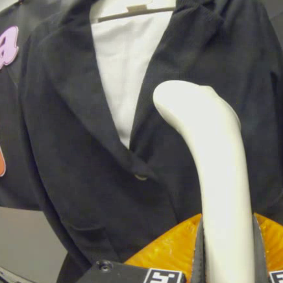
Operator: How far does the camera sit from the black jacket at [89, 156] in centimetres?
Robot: Around 23.7 centimetres
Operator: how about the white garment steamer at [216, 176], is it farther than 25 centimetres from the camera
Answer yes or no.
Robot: No
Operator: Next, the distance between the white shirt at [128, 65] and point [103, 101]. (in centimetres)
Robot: Around 4.8 centimetres
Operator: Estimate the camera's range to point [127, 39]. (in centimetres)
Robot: Around 20.4 centimetres
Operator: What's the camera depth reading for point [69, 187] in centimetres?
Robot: Around 25.2 centimetres
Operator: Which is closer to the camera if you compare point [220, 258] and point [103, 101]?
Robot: Point [220, 258]
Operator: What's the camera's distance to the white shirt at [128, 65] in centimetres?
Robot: Around 20.5 centimetres
